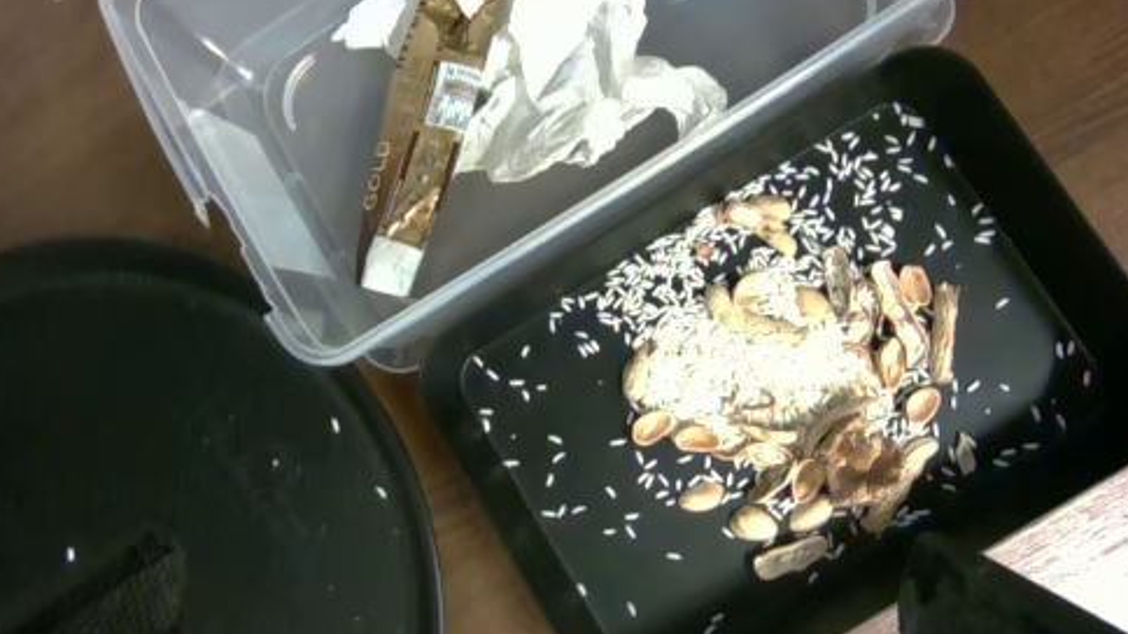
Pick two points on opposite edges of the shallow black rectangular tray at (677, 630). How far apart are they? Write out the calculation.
Physical size ≈ 27.1 cm
Edge pixels: (513, 551), (1081, 215)
Size in pixels = √((1081 − 513)² + (551 − 215)²) = 660 px
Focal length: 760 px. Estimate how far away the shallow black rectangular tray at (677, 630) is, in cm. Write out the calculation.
Depth = focal length × physical size / size in pixels = 760 × 27.1 / 660 = 31.2 cm
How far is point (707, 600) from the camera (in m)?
0.337
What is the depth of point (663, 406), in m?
0.345
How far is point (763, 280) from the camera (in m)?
0.346
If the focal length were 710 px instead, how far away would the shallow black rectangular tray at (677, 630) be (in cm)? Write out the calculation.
Depth = focal length × physical size / size in pixels = 710 × 27.1 / 660 = 29.2 cm
